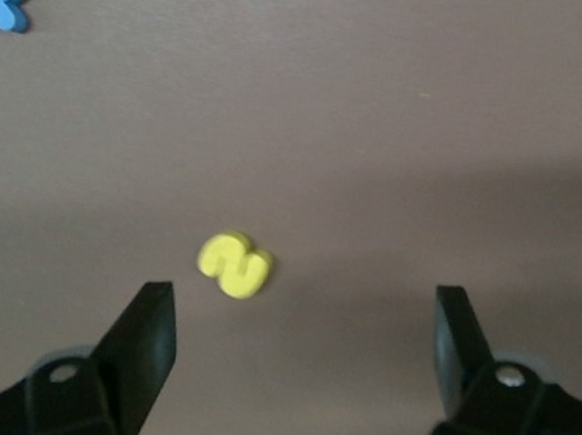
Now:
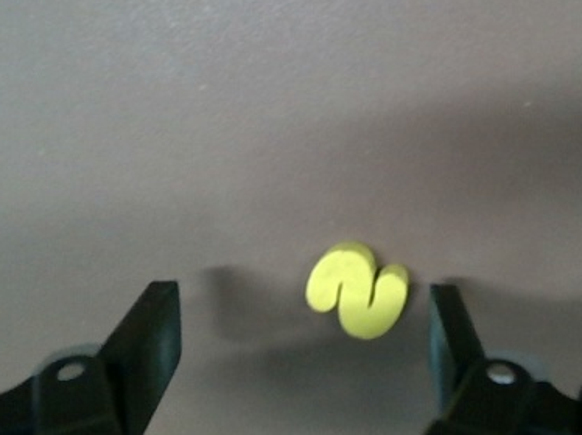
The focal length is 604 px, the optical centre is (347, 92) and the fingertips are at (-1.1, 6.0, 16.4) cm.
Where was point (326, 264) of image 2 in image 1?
[213, 244]
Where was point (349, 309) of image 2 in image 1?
[227, 277]
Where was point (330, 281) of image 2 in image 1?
[215, 256]
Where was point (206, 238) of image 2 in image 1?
[137, 218]
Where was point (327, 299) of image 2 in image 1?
[212, 268]
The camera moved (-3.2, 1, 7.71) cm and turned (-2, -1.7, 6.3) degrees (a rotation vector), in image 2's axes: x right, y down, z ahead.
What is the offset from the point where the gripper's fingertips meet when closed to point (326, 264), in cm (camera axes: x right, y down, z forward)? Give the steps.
Match in image 1: (213, 244)
Lens distortion: small
Corrected for the turn = (213, 244) rotated by (2, 1.7, -6.3) degrees = (249, 234)
Shift in x = 249 - 326 = -77 px
Pixels from centre = 249 - 347 = -98 px
Depth = (focal length · move right - pixels from centre · move ahead) / shift = (604 · (-3.2) - (-98) · 7.71) / (-77) = (-1932.8 - (-755.58)) / (-77) = -1177.22 / (-77) = 15.3 cm
Right of the camera = (x - centre x) · depth / focal length = (326 - 347) · 15.3 / 604 = -0.5 cm
Down from the camera = (y - centre y) · depth / focal length = (264 - 92) · 15.3 / 604 = 4.4 cm
Offset = (right, down, depth) - fingertips = (-0.5, 4.4, 15.3) - (-1.1, 6.0, 16.4) = (0.6, -1.6, -1.1) cm
Is that point where the fingertips would close? maybe
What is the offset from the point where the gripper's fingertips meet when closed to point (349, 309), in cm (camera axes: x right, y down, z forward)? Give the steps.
Match in image 1: (227, 277)
Lens distortion: small
Corrected for the turn = (227, 277) rotated by (2, 1.7, -6.3) degrees = (266, 264)
Shift in x = 266 - 349 = -83 px
Pixels from centre = 266 - 347 = -81 px
Depth = (focal length · move right - pixels from centre · move ahead) / shift = (604 · (-3.2) - (-81) · 7.71) / (-83) = (-1932.8 - (-624.51)) / (-83) = -1308.29 / (-83) = 15.8 cm
Right of the camera = (x - centre x) · depth / focal length = (349 - 347) · 15.8 / 604 = 0.1 cm
Down from the camera = (y - centre y) · depth / focal length = (309 - 92) · 15.8 / 604 = 5.7 cm
Offset = (right, down, depth) - fingertips = (0.1, 5.7, 15.8) - (-1.1, 6.0, 16.4) = (1.2, -0.3, -0.6) cm
Is that point where the fingertips would close? yes
